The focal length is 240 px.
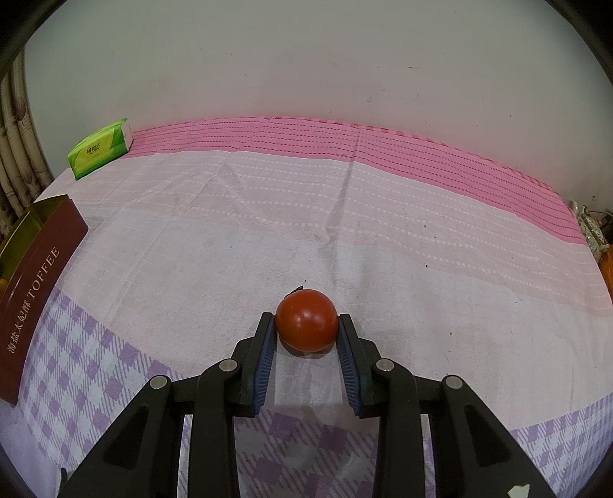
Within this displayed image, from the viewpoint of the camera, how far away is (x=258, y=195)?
205mm

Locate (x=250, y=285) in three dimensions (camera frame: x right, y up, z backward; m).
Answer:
(-0.034, -0.016, -0.145)

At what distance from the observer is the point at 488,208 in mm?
213

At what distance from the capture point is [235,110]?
0.362 metres

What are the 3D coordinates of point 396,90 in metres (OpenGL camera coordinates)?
(0.144, 0.266, -0.281)

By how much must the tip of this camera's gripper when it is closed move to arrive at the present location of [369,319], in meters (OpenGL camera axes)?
(0.035, 0.003, 0.001)

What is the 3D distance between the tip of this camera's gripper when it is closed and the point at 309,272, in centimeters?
3.6

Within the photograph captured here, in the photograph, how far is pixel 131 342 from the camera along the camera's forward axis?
0.113 meters

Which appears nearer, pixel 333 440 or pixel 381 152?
pixel 333 440

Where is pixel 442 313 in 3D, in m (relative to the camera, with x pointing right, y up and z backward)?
(0.089, -0.034, -0.132)

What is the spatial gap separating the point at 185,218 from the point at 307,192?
0.113 meters

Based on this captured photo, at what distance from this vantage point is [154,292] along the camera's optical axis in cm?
13.8

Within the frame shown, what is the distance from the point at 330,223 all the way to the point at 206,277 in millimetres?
100

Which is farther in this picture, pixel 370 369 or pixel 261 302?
pixel 261 302

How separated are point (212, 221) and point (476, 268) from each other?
0.728ft

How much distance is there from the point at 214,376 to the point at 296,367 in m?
0.052

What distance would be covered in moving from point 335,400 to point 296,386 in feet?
0.068

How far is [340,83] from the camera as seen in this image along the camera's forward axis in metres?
0.295

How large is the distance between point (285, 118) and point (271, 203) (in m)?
0.242

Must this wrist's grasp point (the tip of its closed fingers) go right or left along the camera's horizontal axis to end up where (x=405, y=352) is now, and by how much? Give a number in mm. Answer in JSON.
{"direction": "right", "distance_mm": 54}

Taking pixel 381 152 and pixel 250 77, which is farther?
pixel 250 77

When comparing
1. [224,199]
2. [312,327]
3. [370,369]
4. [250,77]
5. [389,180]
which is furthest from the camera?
[250,77]

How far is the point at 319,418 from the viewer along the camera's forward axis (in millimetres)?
95

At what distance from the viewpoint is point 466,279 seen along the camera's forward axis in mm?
149

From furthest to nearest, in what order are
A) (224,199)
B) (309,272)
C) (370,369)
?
(224,199) > (309,272) > (370,369)

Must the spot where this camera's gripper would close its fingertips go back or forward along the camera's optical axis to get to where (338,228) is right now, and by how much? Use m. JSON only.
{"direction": "forward", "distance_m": 0.047}

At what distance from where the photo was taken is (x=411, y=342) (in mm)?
119
